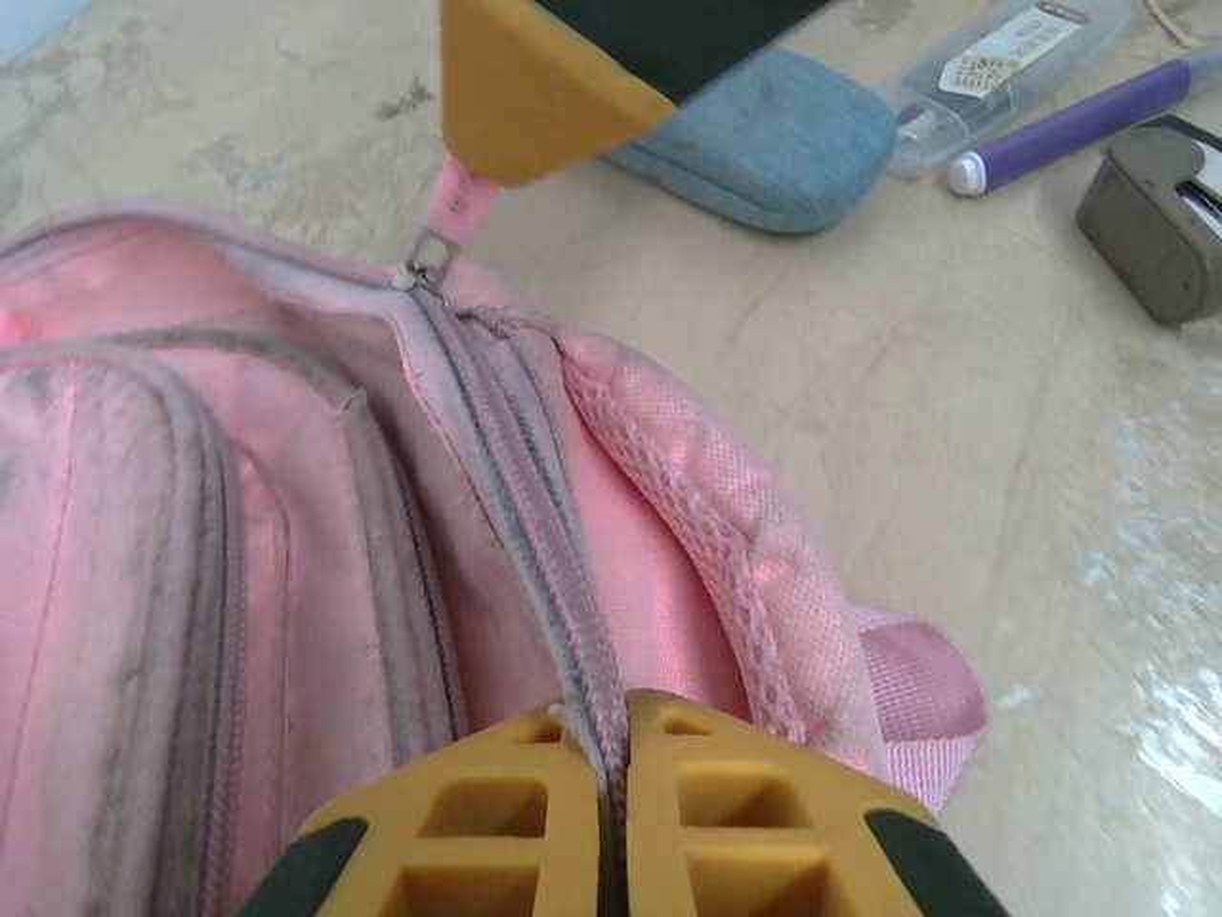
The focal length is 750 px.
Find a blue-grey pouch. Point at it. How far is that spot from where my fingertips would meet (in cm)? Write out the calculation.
Where the fingertips would meet: at (609, 725), depth ≈ 9.4 cm
Blue-grey pouch: at (764, 134), depth ≈ 25.0 cm
Ahead = object depth − fingertip depth = 25.0 − 9.4 = 15.6 cm
Right of the fingertips ≈ 5.4 cm
Down from the fingertips ≈ -14.2 cm
Distance = √(ahead² + right² + down²) = √(15.6² + 5.4² + (-14.2)²) = 21.8 cm
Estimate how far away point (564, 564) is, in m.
0.087
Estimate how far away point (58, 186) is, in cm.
35.2
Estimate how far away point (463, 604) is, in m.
0.126
